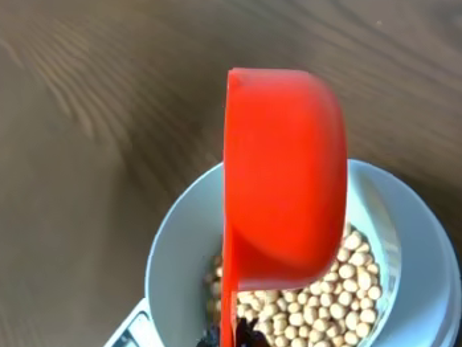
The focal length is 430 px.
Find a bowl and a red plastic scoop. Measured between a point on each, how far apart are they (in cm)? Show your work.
Bowl: at (187, 243), depth ≈ 23.2 cm
Red plastic scoop: at (283, 127), depth ≈ 10.0 cm
Difference across the image ≈ 4.8 cm
Depth difference = 23.2 − 10.0 = 13.2 cm
Distance = √(difference across the image² + depth difference²) = √(4.8² + 13.2²) = 14.0 cm
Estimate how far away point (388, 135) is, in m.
0.287
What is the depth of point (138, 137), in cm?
39.6
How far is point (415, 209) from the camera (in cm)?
21.7
